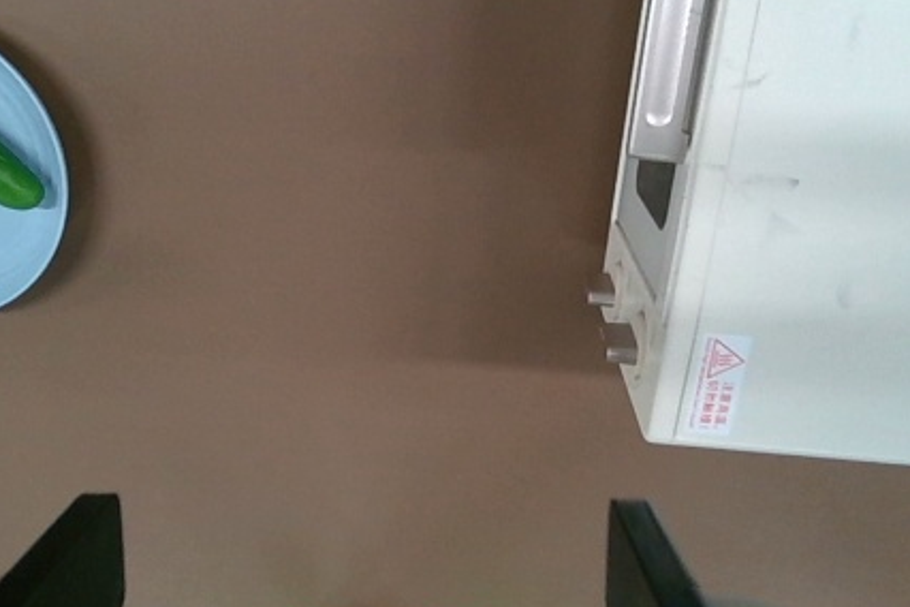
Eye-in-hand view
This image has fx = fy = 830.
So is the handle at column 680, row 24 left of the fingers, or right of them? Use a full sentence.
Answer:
To center on the handle at column 680, row 24, the arm must translate right.
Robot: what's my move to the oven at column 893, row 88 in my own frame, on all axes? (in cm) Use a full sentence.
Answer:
In the tool frame, the oven at column 893, row 88 is offset from the fingertips by 20.5cm right, 8.3cm up and 20.7cm forward.
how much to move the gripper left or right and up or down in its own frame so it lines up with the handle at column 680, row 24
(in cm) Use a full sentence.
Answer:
The alignment correction needed for the handle at column 680, row 24 in the gripper frame is 11.7cm right and 11.0cm up.
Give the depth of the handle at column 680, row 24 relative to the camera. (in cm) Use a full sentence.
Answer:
The handle at column 680, row 24 sits 35.9cm from the camera.
